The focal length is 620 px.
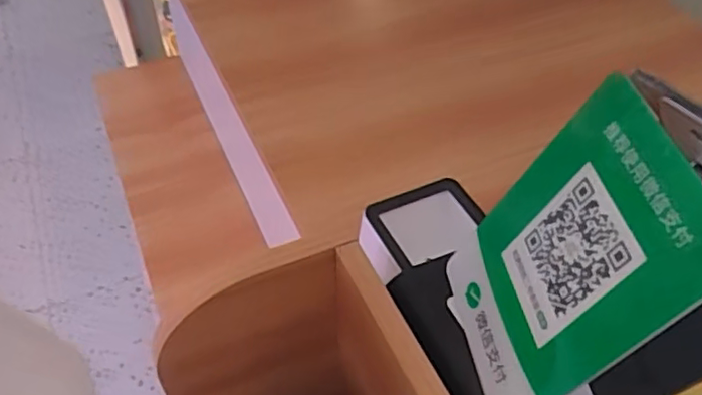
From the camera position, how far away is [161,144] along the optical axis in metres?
0.897

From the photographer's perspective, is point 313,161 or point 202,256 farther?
point 202,256

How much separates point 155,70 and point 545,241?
35.04 inches

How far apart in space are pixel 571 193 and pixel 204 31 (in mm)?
637

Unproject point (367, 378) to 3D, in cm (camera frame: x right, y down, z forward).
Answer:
(1.2, 13.6, 46.6)

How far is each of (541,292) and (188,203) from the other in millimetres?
599

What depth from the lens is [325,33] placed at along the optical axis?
81.1 centimetres

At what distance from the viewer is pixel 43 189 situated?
1.893 metres

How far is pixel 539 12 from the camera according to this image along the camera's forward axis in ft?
2.774

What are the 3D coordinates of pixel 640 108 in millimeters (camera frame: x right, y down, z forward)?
(128, -40, 283)

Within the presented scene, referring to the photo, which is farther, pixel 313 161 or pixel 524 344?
pixel 313 161

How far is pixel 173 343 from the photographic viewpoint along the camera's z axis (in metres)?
0.396

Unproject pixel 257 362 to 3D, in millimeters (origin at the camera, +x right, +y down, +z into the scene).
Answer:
(-71, 126, 469)

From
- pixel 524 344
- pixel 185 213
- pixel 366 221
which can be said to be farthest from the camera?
pixel 185 213

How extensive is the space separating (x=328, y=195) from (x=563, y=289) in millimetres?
333

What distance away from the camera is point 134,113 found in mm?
997

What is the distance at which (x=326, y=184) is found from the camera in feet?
2.043

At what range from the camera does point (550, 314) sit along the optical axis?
31.3 cm

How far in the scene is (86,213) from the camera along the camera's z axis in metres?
1.793

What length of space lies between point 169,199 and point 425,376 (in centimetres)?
58.6

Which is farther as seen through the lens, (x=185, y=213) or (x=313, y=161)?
(x=185, y=213)

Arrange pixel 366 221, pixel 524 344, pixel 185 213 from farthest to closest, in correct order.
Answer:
pixel 185 213 → pixel 366 221 → pixel 524 344

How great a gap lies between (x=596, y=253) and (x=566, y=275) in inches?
0.81
